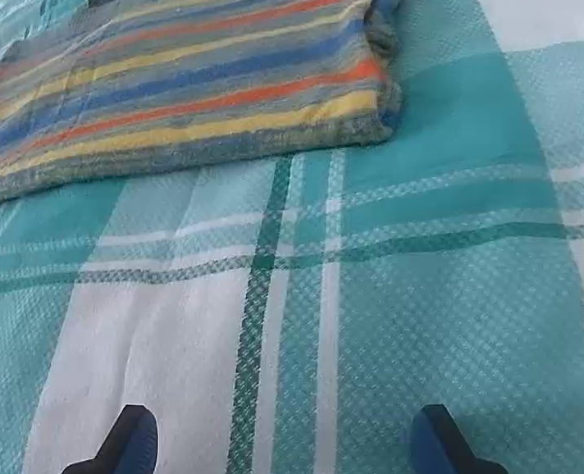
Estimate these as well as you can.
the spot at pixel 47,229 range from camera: 0.211 meters
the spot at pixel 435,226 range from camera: 0.147 meters
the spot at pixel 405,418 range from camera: 0.113 meters
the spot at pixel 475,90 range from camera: 0.180 meters
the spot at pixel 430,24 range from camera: 0.217 meters
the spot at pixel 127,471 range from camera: 0.088 meters
